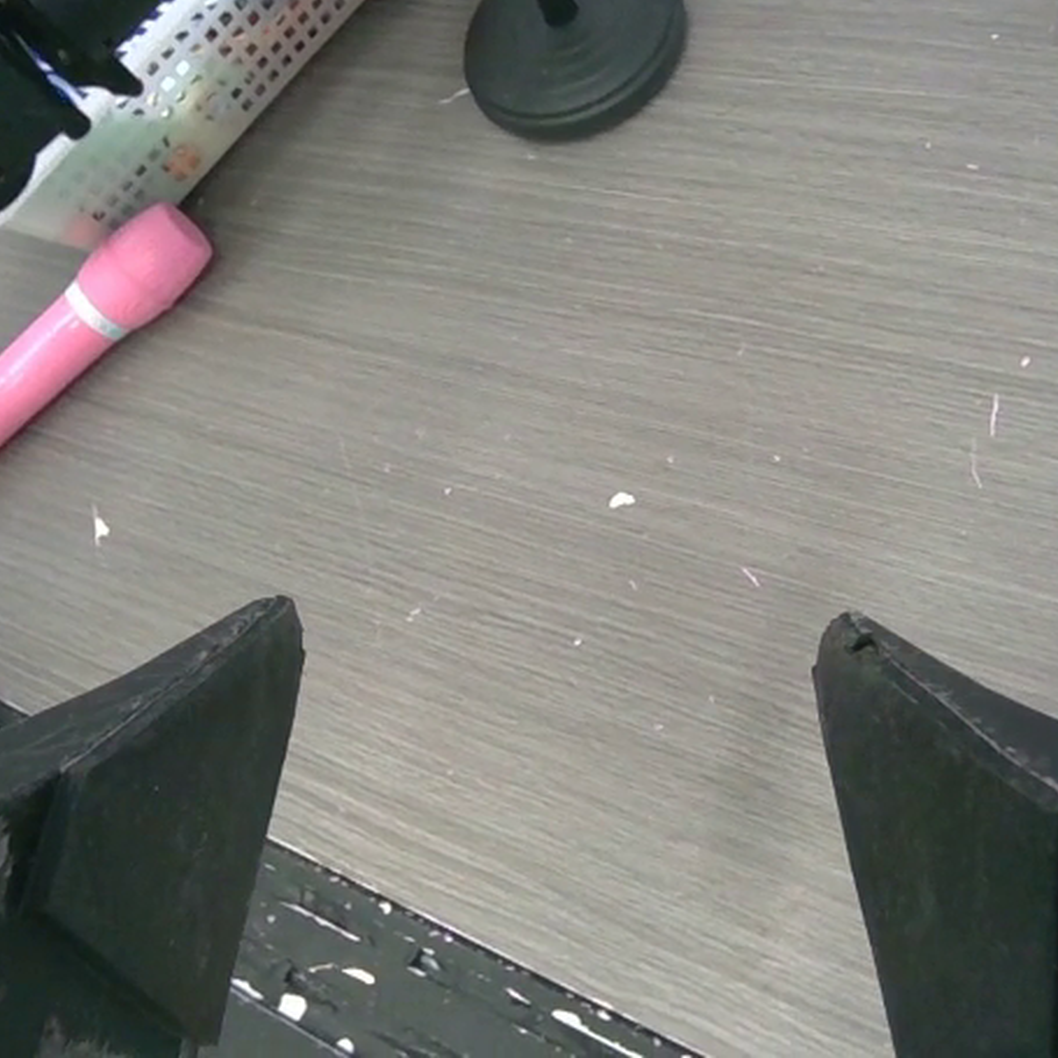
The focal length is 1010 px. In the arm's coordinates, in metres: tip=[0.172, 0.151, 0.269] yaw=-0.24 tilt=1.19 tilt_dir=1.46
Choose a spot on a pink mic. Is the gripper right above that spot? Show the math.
Pink mic: pixel (138, 273)
Spot straight below the gripper: (777, 748)
Offset right in the image ≈ -0.299 m
Offset up in the image ≈ 0.238 m
Image right, in the arm's axes = (cos(yaw), sin(yaw)) = (cos(-0.24), sin(-0.24)) = (0.971, -0.238)
Image up, in the arm's axes = (-sin(yaw), cos(yaw)) = (0.238, 0.971)
Move = offset right × image right + offset up × image up = -0.299 × (0.971, -0.238) + 0.238 × (0.238, 0.971) = (-0.234, 0.302) m
Goal = tip + move = (0.172, 0.151) + (-0.234, 0.302) = (-0.062, 0.453) m
Length of the move = √((-0.234)² + 0.302²) = 0.382 m
Lined up (within 0.02 m)? 0.382 ≥ 0.02, so no
